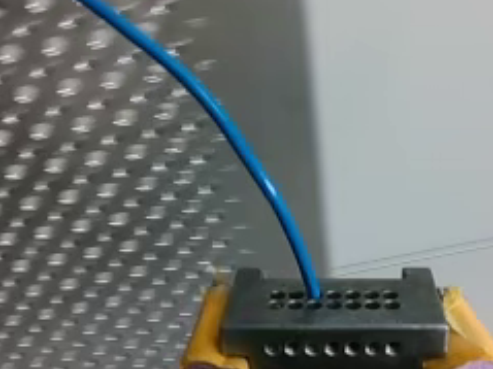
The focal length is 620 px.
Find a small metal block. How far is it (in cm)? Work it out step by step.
Position in the image: (372, 328)
Edges: (223, 320), (444, 320)
Apparent span = 444 − 223 = 221 px
True span ≈ 4.3 cm
Depth = focal length × true span ÷ apparent span = 620 × 4.3 ÷ 221 = 12.1 cm
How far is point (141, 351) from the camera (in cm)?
41.0
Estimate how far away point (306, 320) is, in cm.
12.2
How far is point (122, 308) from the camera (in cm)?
38.4
